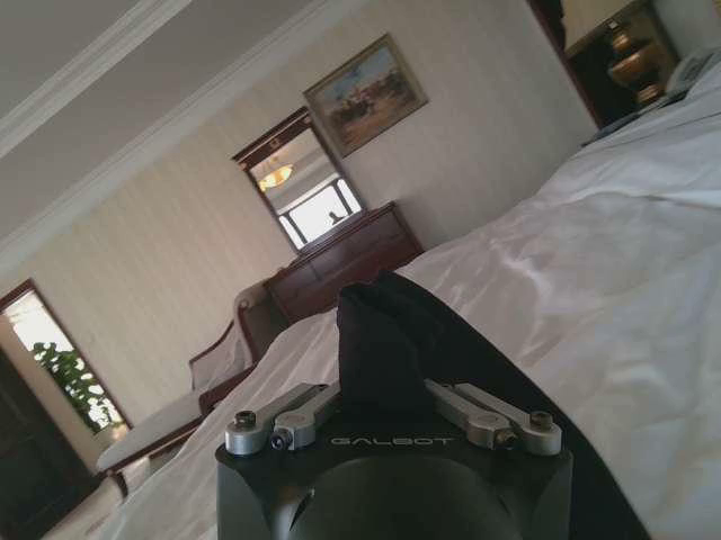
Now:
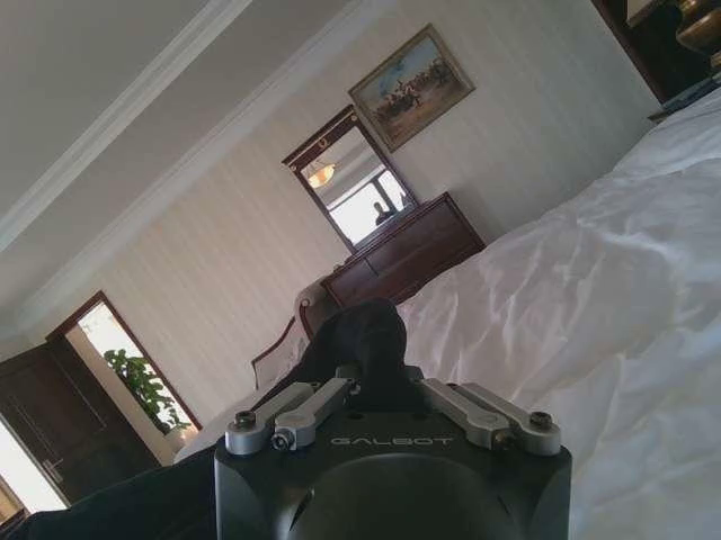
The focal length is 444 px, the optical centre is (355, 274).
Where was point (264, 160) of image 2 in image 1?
[213, 155]
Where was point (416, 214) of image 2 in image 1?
[361, 222]
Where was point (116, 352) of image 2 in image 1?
[46, 345]
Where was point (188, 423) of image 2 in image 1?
[120, 422]
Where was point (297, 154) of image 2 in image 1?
[248, 152]
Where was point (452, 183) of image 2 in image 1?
[401, 193]
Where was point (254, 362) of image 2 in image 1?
[191, 362]
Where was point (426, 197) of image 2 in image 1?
[374, 205]
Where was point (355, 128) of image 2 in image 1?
[308, 131]
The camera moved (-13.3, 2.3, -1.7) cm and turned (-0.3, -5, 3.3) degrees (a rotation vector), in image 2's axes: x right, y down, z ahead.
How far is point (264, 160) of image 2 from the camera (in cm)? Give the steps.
Same point in image 1: (213, 155)
Lens distortion: small
With the camera's turn undone = (213, 155) rotated by (0.3, 5, -3.3) degrees = (248, 162)
Shift in x = 248 - 264 = -16 px
Pixels from centre = 248 - 355 = -107 px
Depth = (focal length · move right - pixels from centre · move ahead) / shift = (444 · (-13.3) - (-107) · (-1.7)) / (-16) = (-5905.2 - 181.9) / (-16) = -6087.1 / (-16) = 380.4 cm
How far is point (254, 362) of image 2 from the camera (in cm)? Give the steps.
Same point in image 1: (191, 362)
Lens distortion: small
With the camera's turn undone = (191, 362) rotated by (0.3, 5, -3.3) degrees = (239, 365)
Shift in x = 239 - 254 = -15 px
Pixels from centre = 239 - 355 = -116 px
Depth = (focal length · move right - pixels from centre · move ahead) / shift = (444 · (-13.3) - (-116) · (-1.7)) / (-15) = (-5905.2 - 197.2) / (-15) = -6102.4 / (-15) = 406.8 cm
